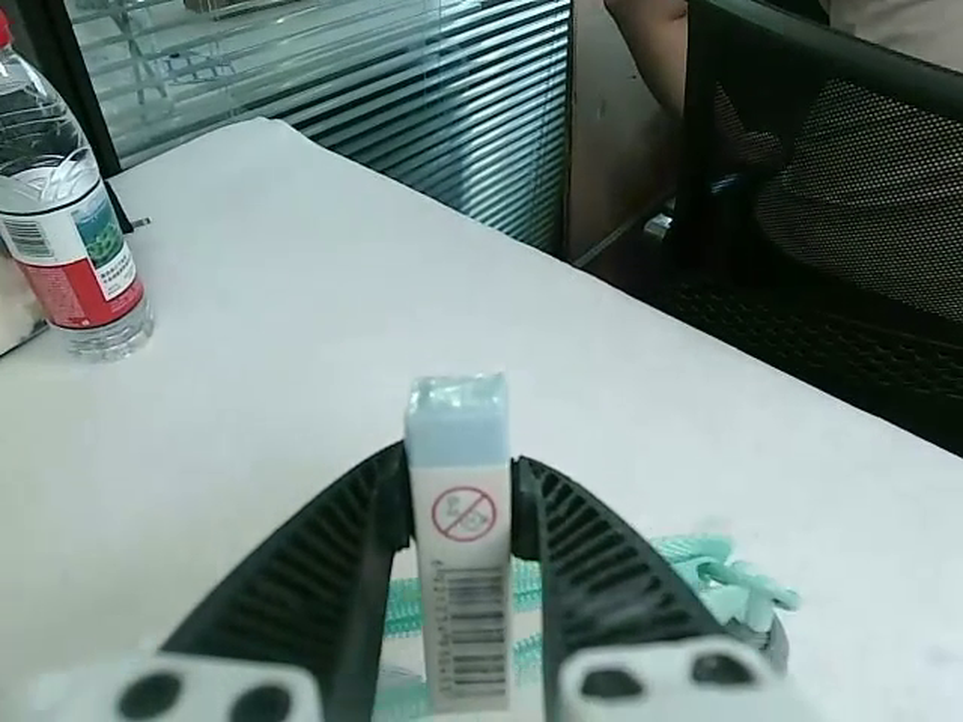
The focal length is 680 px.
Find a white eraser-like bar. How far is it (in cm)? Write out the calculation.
Pixel: (456, 421)
Endpoints: (417, 546), (509, 542)
Size in the image = √((509 − 417)² + (546 − 542)²) = 92 px
Physical size ≈ 1.8 cm
Depth = focal length × physical size / size in the image = 680 × 1.8 / 92 = 13.3 cm
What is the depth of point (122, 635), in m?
0.344
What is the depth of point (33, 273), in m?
0.419
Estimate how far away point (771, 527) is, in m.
0.408
